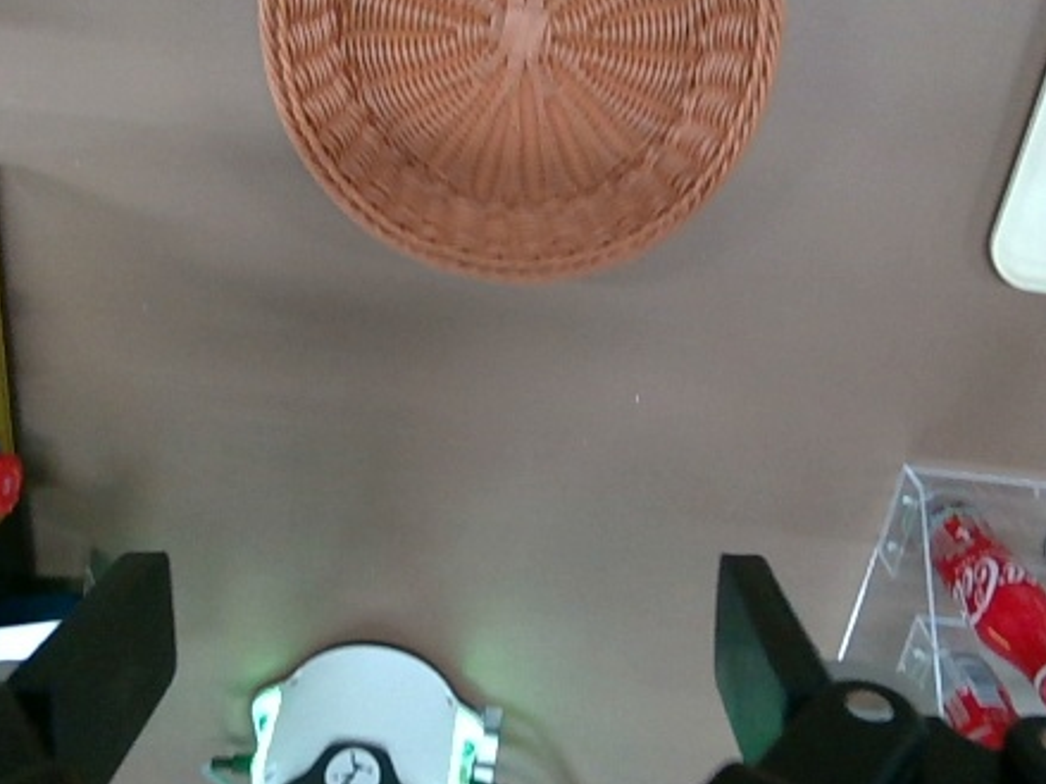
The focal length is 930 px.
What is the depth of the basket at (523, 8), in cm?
51.5
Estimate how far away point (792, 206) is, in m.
0.608
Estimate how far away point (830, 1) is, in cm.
56.3
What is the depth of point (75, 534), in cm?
70.2
